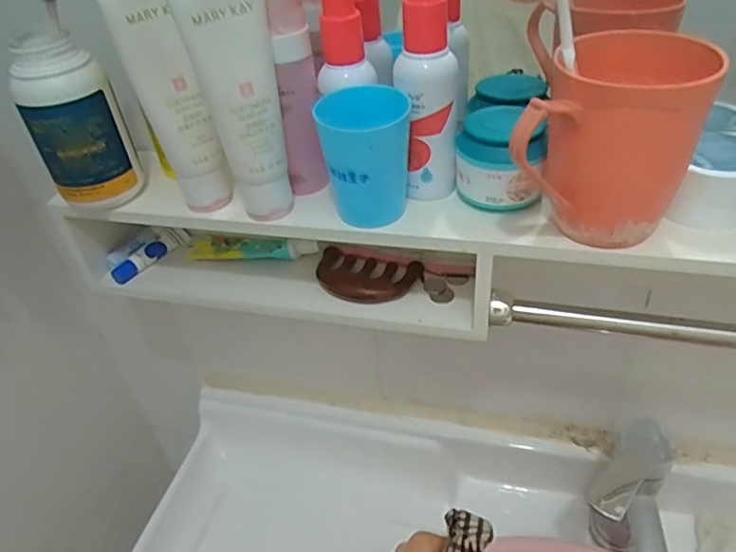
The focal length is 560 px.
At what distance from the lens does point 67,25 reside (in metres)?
0.39

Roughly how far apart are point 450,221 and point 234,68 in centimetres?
17.5

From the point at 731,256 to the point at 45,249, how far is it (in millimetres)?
641

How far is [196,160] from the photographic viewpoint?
0.41 meters

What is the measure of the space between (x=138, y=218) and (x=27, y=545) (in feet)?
1.64

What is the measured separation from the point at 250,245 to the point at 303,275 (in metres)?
0.07

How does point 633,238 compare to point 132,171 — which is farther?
point 132,171

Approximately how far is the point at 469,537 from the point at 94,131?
41.1cm

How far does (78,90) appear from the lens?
0.41m

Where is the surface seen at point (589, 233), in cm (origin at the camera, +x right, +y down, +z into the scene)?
(14.0, -2.7, 35.5)

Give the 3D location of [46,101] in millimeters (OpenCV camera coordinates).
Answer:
(-232, -126, 407)

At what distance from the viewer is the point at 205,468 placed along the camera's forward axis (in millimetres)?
697

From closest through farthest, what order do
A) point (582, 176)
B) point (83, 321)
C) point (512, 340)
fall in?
point (582, 176)
point (512, 340)
point (83, 321)

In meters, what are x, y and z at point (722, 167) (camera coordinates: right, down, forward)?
(0.224, -0.069, 0.356)

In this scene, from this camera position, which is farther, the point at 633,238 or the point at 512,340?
the point at 512,340

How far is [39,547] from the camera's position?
709 mm

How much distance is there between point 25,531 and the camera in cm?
69.3

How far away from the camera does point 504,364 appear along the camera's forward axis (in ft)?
2.00

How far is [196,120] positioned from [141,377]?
532mm

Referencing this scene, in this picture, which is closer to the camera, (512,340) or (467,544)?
(467,544)

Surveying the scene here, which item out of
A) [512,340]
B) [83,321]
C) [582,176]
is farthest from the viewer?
[83,321]

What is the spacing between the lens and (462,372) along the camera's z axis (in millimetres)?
633

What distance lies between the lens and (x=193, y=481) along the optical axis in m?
0.69
